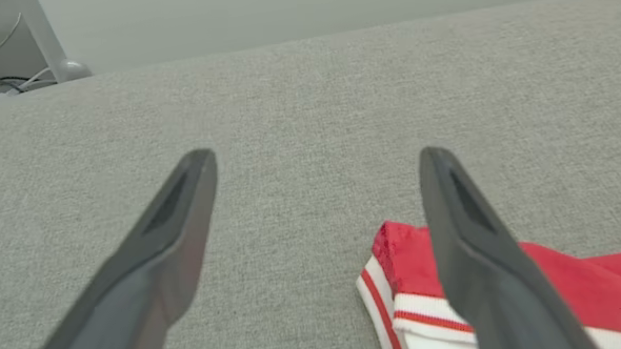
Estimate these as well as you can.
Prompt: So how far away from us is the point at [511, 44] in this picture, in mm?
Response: 384 millimeters.

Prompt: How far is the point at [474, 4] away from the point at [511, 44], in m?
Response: 0.337 meters.

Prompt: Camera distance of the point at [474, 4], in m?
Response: 0.685 meters.

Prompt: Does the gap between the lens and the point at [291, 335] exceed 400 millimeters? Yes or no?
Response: No.

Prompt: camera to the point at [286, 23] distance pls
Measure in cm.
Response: 67.9 centimeters.

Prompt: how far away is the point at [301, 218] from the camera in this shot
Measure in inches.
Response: 11.2 inches.

